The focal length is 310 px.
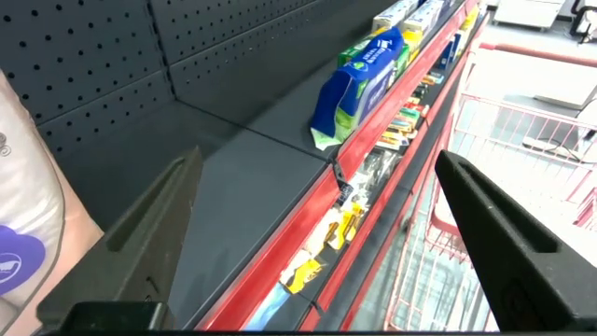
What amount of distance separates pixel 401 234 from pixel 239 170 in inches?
46.58

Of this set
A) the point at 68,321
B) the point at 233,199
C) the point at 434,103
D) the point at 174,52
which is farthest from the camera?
the point at 434,103

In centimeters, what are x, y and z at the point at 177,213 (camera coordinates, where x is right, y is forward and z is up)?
(-4.1, 10.3, -1.3)

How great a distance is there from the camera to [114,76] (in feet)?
1.43

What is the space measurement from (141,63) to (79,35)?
0.282 feet

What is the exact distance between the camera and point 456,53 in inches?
56.99

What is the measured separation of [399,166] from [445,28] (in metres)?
0.42

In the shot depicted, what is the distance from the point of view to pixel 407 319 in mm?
1146

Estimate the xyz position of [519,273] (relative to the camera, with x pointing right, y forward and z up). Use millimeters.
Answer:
(58, 80, -26)

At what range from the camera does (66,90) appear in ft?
1.29

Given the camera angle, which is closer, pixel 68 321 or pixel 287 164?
pixel 68 321

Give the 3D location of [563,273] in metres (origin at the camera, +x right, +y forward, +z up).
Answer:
(0.064, 0.074, -0.024)

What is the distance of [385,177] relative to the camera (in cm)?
95.4

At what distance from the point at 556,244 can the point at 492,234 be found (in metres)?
0.01

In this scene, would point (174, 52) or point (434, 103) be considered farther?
point (434, 103)

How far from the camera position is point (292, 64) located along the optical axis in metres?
0.61

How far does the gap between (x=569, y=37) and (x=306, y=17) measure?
3.76 m

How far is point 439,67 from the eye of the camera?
4.718ft

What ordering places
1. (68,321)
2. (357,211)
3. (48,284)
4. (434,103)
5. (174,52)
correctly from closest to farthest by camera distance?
(68,321) < (48,284) < (174,52) < (357,211) < (434,103)

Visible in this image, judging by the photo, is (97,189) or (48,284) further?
(97,189)

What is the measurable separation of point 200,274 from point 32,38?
0.34 metres

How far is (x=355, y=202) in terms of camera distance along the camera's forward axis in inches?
32.80

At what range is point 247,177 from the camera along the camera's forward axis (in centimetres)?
38.1
